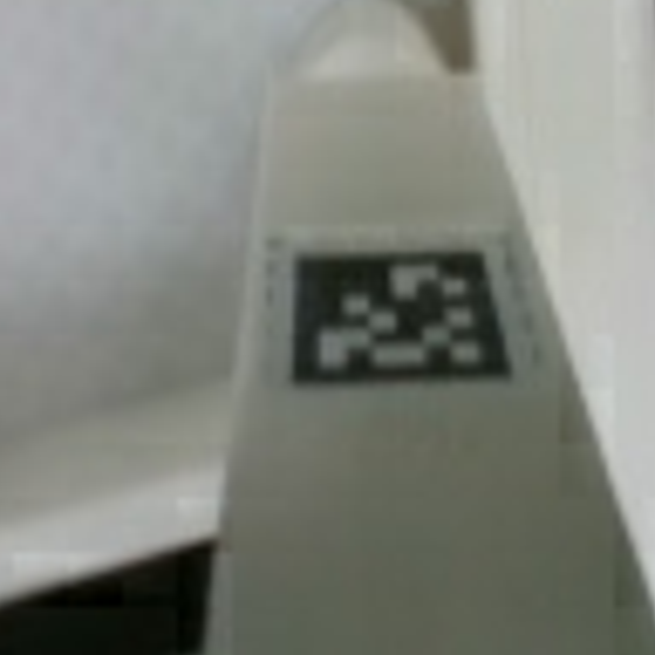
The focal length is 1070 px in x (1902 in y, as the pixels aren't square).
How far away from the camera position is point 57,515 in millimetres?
181

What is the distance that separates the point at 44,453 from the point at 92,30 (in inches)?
1.72

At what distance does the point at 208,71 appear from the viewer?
19.7 cm

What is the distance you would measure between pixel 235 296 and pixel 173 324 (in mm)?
12

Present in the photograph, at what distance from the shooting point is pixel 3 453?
20.2cm

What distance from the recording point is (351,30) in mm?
192

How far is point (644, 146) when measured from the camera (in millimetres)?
180

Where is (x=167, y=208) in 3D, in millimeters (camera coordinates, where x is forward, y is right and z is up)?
(202, -30, 13)

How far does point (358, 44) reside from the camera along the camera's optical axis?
0.19 meters

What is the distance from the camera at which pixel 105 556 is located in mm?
176

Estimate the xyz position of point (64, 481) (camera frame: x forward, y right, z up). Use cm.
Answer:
(18.8, -4.5, -1.5)

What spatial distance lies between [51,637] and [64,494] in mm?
14

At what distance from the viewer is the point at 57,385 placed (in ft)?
0.68

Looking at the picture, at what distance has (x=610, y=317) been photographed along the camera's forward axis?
0.18 metres

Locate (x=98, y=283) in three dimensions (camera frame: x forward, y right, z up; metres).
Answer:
(0.204, -0.043, 0.005)
